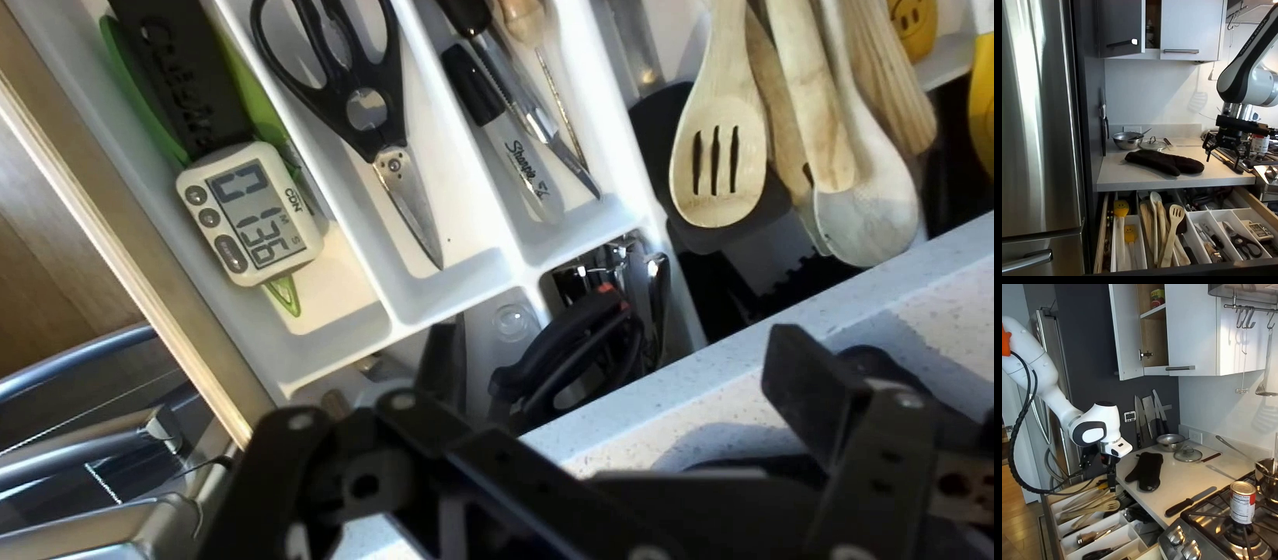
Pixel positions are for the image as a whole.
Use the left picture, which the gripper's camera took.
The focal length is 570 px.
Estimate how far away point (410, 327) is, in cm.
38.1
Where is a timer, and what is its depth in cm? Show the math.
Location: (251, 213)
Opposite edges: (216, 152), (283, 275)
Size in pixels = √((283 − 216)² + (275 − 152)²) = 140 px
Real size ≈ 8.4 cm
Distance from the camera = focal length × real size ÷ size in pixels = 570 × 8.4 ÷ 140 = 34.2 cm
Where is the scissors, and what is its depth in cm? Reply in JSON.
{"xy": [366, 109], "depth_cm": 36.1}
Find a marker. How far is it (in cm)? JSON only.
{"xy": [517, 149], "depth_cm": 38.3}
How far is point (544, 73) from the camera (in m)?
0.379
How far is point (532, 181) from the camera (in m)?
0.394
